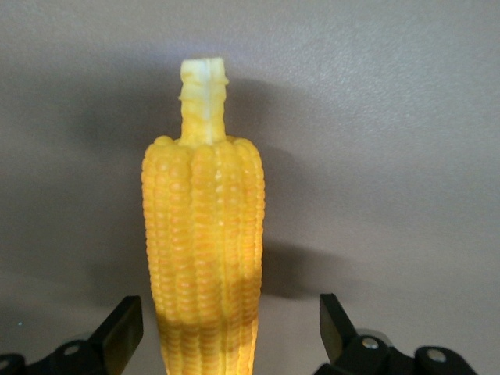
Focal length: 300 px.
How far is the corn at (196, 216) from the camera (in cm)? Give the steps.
True size ≈ 4.6 cm
Edges: (144, 216), (263, 216)
Size in the image = 263 - 144 = 119 px
Depth = focal length * true size / size in the image = 300 * 4.6 / 119 = 11.6 cm
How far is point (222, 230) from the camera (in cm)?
11.2
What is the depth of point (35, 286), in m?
0.169
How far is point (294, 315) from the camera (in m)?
0.170
